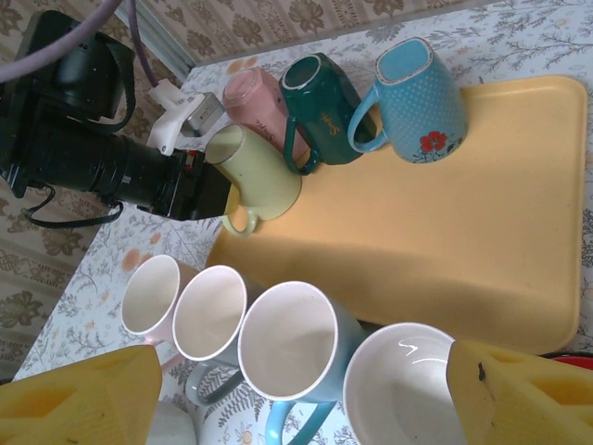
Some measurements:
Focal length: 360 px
[request] Between the surface at (384, 390) and the surface at (484, 195), what's closest to the camera?
[reply] The surface at (384, 390).
[request] Between the surface at (62, 274) and the surface at (385, 352), what's closest to the camera?
[reply] The surface at (385, 352).
[request] Judging from the image, how far is the surface at (365, 106) from the surface at (475, 106)?
[reply] ~12.7 cm.
[request] From this vantage point, how far off is the surface at (475, 106)?
[reply] ~38.4 cm.
[request] distance from camera to the surface at (316, 129)?
[reply] ~39.5 cm.
[request] Depth estimate for the surface at (365, 106), please.
[reply] ~35.6 cm.
